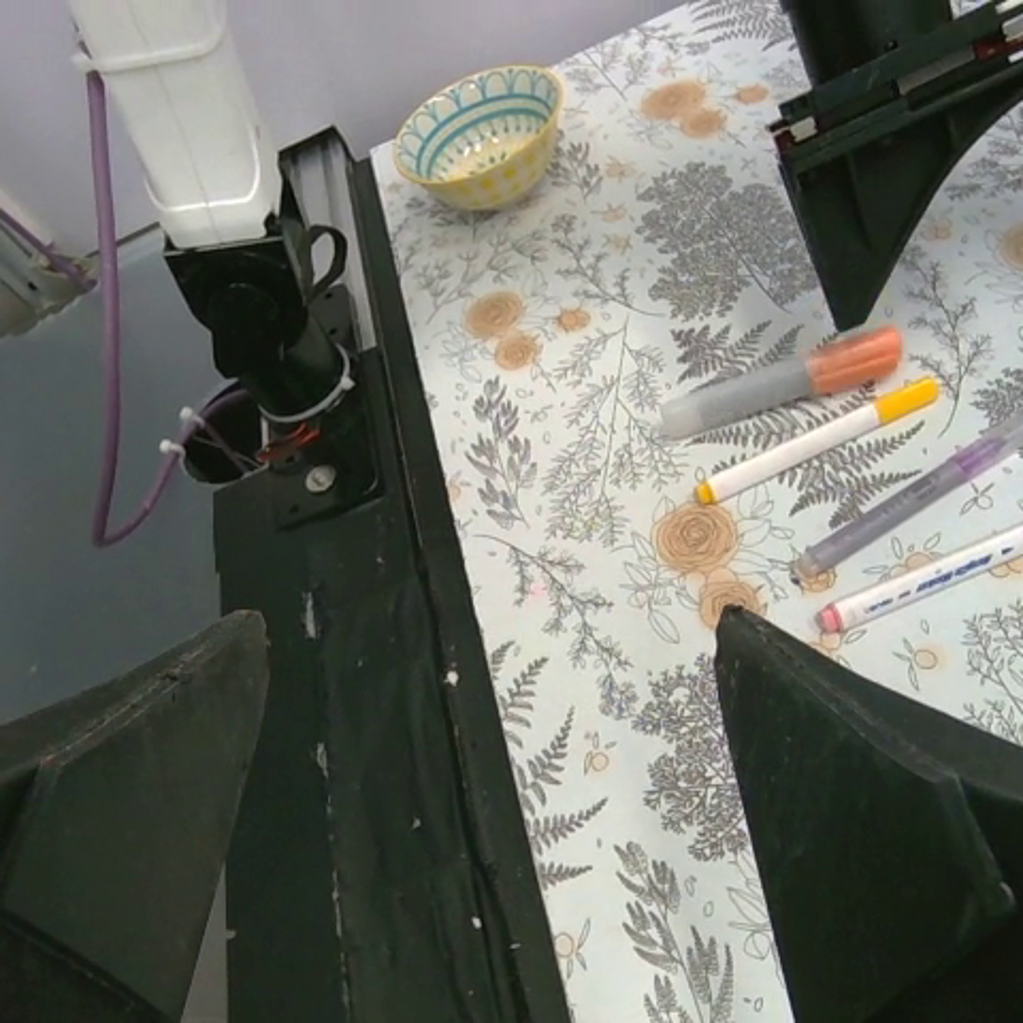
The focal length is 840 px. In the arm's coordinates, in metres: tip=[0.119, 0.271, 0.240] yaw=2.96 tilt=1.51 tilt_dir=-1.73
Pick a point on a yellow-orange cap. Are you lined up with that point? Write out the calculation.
Yellow-orange cap: at (921, 393)
Where the gripper would land if lowered vertically: (683, 896)
Offset right in the picture ≈ 0.142 m
Offset up in the picture ≈ 0.209 m
Picture right, in the arm's axes = (cos(yaw), sin(yaw)) = (cos(2.96), sin(2.96)) = (-0.984, 0.181)
Picture up, in the arm's axes = (-sin(yaw), cos(yaw)) = (-0.181, -0.984)
Move = offset right × picture right + offset up × picture up = 0.142 × (-0.984, 0.181) + 0.209 × (-0.181, -0.984) = (-0.178, -0.180) m
Goal = tip + move = (0.119, 0.271) + (-0.178, -0.180) = (-0.059, 0.091) m
Length of the move = √((-0.178)² + (-0.180)²) = 0.253 m
Lined up (within 0.02 m)? 0.253 ≥ 0.02, so no
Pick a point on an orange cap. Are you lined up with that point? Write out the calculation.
Orange cap: at (855, 361)
Where the gripper would land if lowered vertically: (683, 896)
Offset right in the picture ≈ 0.117 m
Offset up in the picture ≈ 0.229 m
Picture right, in the arm's axes = (cos(yaw), sin(yaw)) = (cos(2.96), sin(2.96)) = (-0.984, 0.181)
Picture up, in the arm's axes = (-sin(yaw), cos(yaw)) = (-0.181, -0.984)
Move = offset right × picture right + offset up × picture up = 0.117 × (-0.984, 0.181) + 0.229 × (-0.181, -0.984) = (-0.157, -0.204) m
Goal = tip + move = (0.119, 0.271) + (-0.157, -0.204) = (-0.038, 0.067) m
Length of the move = √((-0.157)² + (-0.204)²) = 0.257 m
Lined up (within 0.02 m)? 0.257 ≥ 0.02, so no
